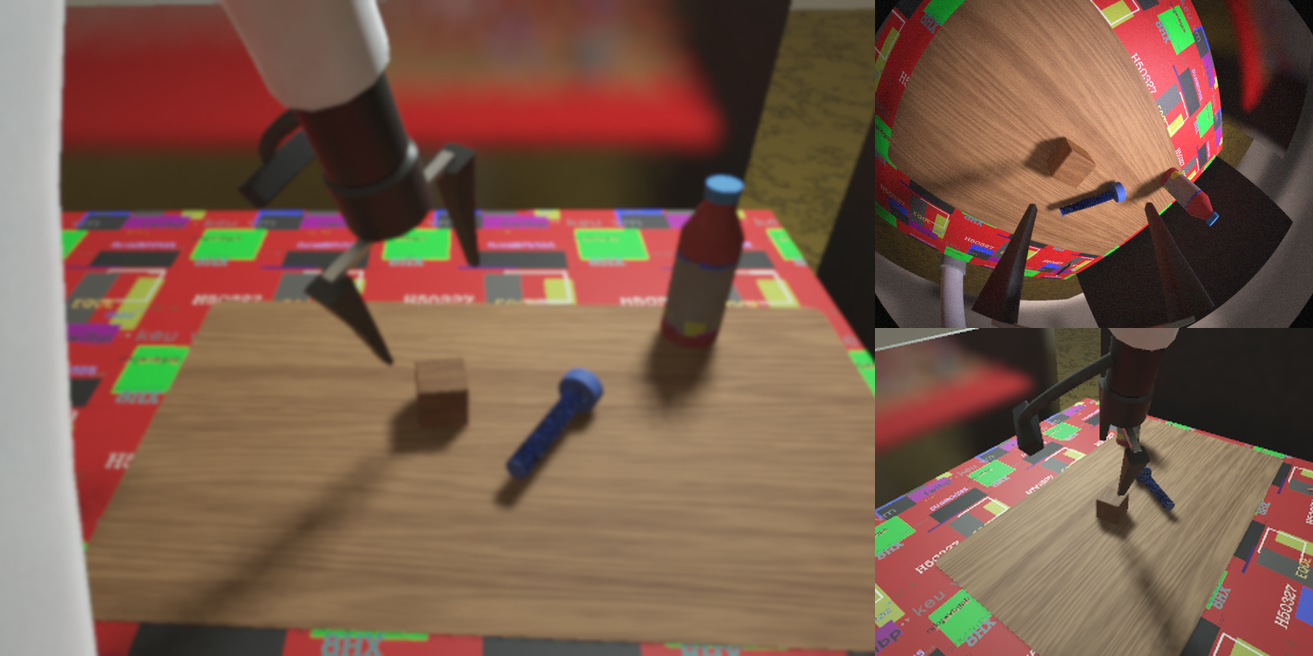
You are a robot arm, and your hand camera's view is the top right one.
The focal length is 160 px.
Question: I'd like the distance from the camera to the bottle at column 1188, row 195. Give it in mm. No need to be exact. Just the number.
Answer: 295

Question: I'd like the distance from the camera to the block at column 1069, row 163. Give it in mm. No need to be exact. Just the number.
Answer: 194

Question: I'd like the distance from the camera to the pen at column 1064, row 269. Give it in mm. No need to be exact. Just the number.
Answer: 462

